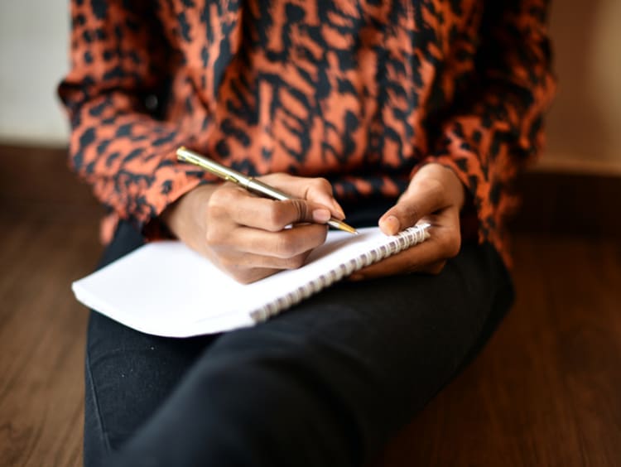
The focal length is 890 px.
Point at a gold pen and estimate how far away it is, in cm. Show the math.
Pixel: (247, 182)
Endpoints: (178, 151), (357, 232)
Size in pixels = √((357 − 178)² + (232 − 151)²) = 196 px
Actual size ≈ 12.9 cm
Depth = focal length × actual size / size in pixels = 890 × 12.9 / 196 = 58.6 cm
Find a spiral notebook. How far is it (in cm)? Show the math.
Pixel: (216, 296)
Endpoints: (79, 300), (425, 238)
Size in pixels = √((425 − 79)² + (300 − 238)²) = 352 px
Actual size ≈ 22.4 cm
Depth = focal length × actual size / size in pixels = 890 × 22.4 / 352 = 56.6 cm
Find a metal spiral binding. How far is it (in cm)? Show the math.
Pixel: (343, 272)
Endpoints: (253, 318), (429, 225)
Size in pixels = √((429 − 253)² + (318 − 225)²) = 199 px
Actual size ≈ 11.9 cm
Depth = focal length × actual size / size in pixels = 890 × 11.9 / 199 = 53.2 cm
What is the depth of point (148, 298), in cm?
58.3
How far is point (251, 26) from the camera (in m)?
0.635
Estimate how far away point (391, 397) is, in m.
0.519
